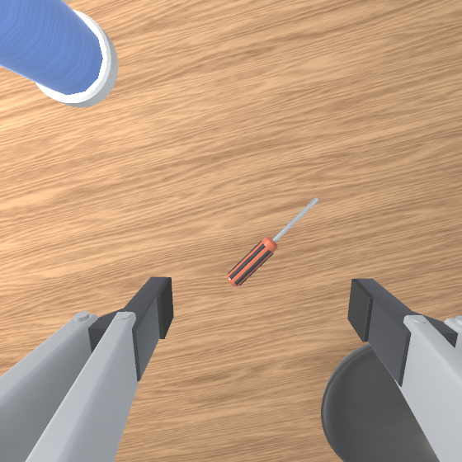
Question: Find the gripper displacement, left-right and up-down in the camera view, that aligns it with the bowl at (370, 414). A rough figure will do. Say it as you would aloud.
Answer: Fifteen centimetres to the right, then twenty-four centimetres down.

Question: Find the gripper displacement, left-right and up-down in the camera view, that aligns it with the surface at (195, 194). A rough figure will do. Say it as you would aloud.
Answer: Six centimetres to the left, then two centimetres up.

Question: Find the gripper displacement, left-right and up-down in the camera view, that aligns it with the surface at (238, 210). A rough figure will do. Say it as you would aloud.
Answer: One centimetre to the left, then one centimetre up.

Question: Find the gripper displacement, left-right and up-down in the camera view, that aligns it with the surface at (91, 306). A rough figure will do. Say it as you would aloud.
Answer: Nineteen centimetres to the left, then eleven centimetres down.

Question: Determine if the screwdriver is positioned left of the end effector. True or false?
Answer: False.

